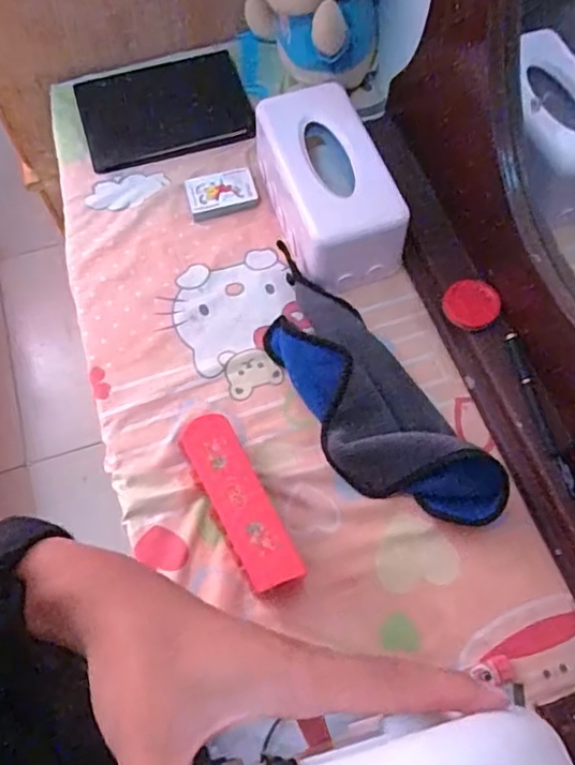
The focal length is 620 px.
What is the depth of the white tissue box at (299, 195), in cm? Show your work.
Edge pixels: (296, 89), (367, 281)
Physical size: about 25.2 cm
Size in pixels = sqrt((367 - 296)^2 + (281 - 89)^2) = 205 px
Depth = focal length * physical size / size in pixels = 620 * 25.2 / 205 = 76.2 cm
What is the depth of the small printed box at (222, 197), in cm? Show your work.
Edge pixels: (187, 201), (255, 185)
Physical size: about 9.2 cm
Size in pixels = sqrt((255 - 187)^2 + (201 - 185)^2) = 70 px
Depth = focal length * physical size / size in pixels = 620 * 9.2 / 70 = 81.5 cm
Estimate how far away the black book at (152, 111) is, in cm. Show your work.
Edge pixels: (83, 131), (246, 92)
Physical size: about 24.7 cm
Size in pixels = sqrt((246 - 83)^2 + (131 - 92)^2) = 168 px
Depth = focal length * physical size / size in pixels = 620 * 24.7 / 168 = 91.2 cm
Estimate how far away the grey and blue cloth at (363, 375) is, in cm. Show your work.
Edge pixels: (277, 246), (509, 494)
Physical size: about 37.7 cm
Size in pixels = sqrt((509 - 277)^2 + (494 - 246)^2) = 340 px
Depth = focal length * physical size / size in pixels = 620 * 37.7 / 340 = 68.7 cm
